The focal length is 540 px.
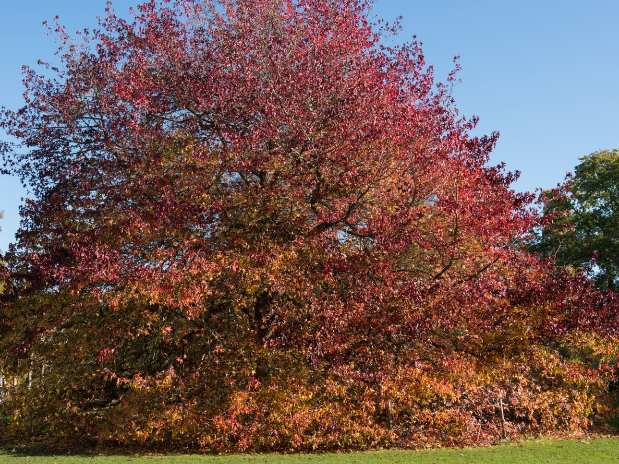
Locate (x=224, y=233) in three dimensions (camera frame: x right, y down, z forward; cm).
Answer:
(-163, 3, 1036)

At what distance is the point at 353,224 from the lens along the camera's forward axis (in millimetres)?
11017

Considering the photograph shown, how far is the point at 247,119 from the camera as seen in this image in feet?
37.5

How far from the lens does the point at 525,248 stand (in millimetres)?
27017

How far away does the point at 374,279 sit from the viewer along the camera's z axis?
1012 cm

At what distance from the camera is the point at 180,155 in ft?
34.6

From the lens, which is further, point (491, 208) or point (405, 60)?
point (405, 60)

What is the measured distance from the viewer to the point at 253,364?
1005 cm

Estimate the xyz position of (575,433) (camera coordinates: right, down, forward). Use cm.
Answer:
(592, 448, 1219)

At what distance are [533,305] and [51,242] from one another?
9033mm

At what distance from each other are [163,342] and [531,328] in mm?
7329

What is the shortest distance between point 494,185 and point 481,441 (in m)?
5.05

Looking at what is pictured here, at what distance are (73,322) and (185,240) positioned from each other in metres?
3.12

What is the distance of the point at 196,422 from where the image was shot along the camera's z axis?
31.4ft

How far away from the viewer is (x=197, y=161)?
10216 mm

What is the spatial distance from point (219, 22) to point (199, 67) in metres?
1.40

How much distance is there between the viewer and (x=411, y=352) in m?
10.2

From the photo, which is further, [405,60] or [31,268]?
[405,60]

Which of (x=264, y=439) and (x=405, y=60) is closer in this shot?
(x=264, y=439)

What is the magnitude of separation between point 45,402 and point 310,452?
5386mm

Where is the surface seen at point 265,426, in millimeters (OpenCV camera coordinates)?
(-786, 3504, 9735)
